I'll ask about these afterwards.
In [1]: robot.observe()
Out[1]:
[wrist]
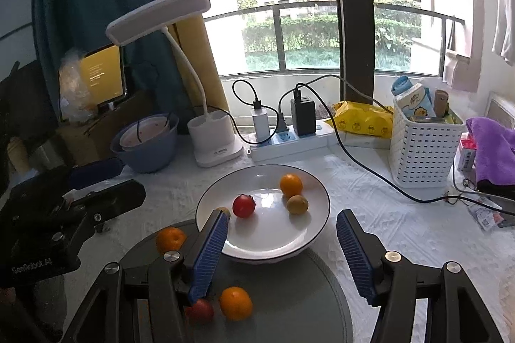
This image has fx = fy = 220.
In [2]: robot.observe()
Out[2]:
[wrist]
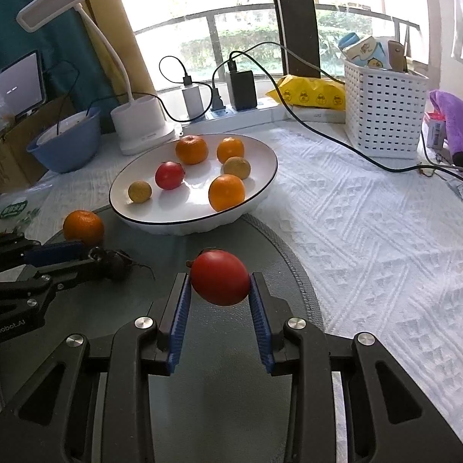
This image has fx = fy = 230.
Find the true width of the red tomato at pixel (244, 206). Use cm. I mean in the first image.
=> about 3.0 cm
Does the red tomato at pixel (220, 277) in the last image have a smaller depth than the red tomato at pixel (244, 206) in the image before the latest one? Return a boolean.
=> true
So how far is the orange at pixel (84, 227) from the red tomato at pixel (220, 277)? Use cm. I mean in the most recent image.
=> about 15.9 cm
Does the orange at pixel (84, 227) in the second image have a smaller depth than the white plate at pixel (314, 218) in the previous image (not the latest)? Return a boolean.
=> true
